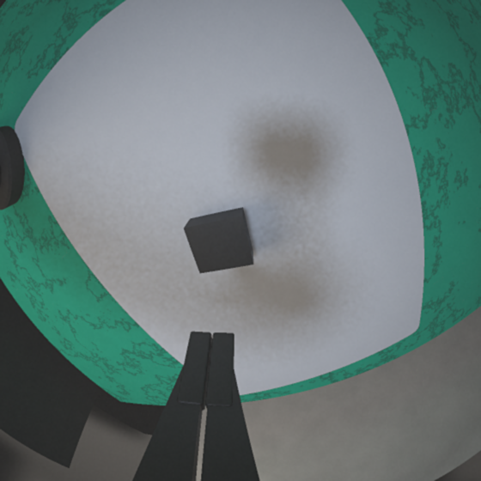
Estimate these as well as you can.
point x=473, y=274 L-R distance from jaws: 32.4 centimetres to the right
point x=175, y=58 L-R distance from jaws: 3.0 centimetres to the left
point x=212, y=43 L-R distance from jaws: 0.6 centimetres to the left
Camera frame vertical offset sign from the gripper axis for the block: up
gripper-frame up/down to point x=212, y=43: 14.5 centimetres up
